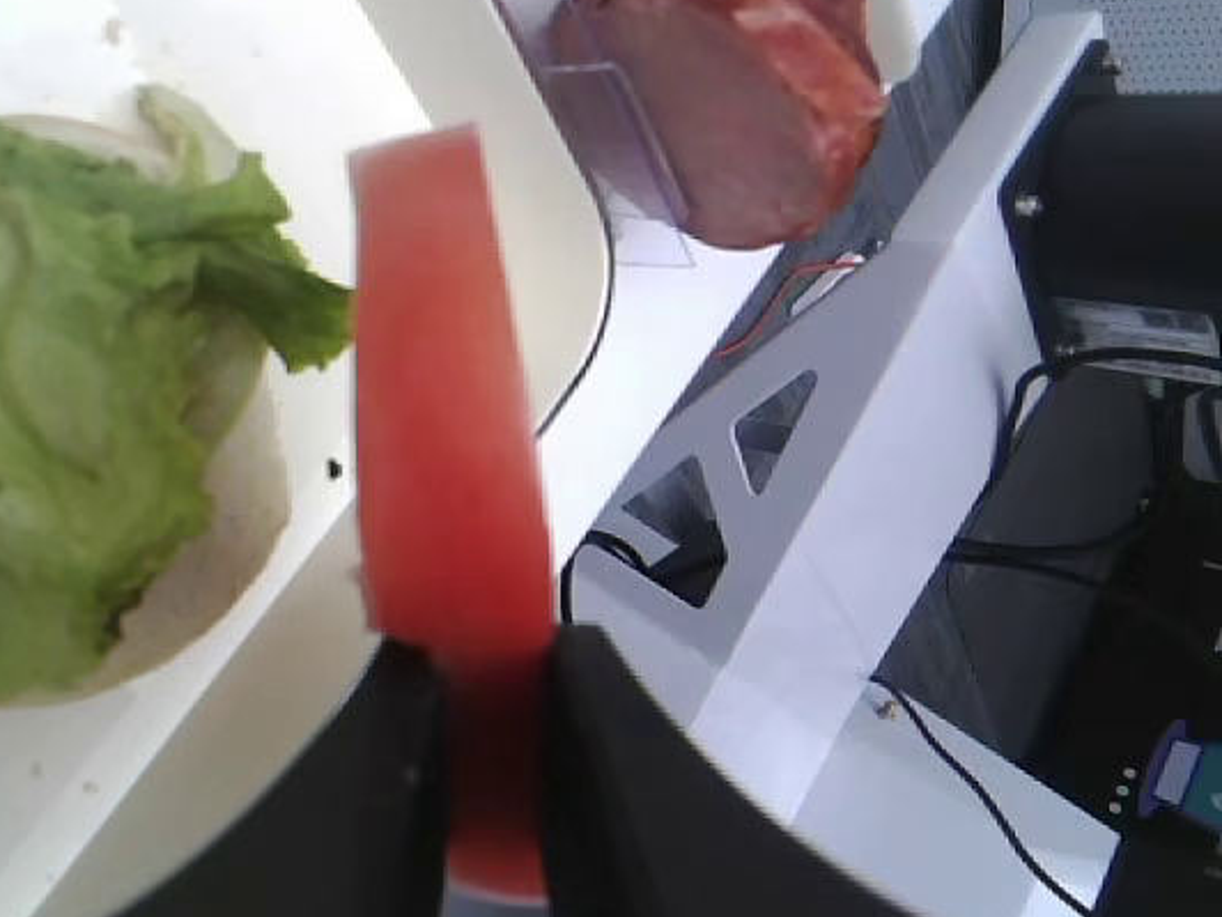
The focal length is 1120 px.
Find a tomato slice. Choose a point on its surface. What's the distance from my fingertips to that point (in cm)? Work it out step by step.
Where the fingertips would meet: pixel (499, 704), depth ≈ 12.1 cm
Tomato slice: pixel (458, 557), depth ≈ 10.3 cm
Ahead = object depth - fingertip depth = 10.3 - 12.1 = -1.8 cm
Right of the fingertips ≈ -0.4 cm
Down from the fingertips ≈ -1.8 cm
Straight-line distance = √(ahead² + right² + down²) = √((-1.8)² + (-0.4)² + (-1.8)²) = 2.6 cm
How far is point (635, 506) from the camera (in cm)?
56.1
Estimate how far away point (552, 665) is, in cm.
10.7
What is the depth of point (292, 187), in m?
0.207
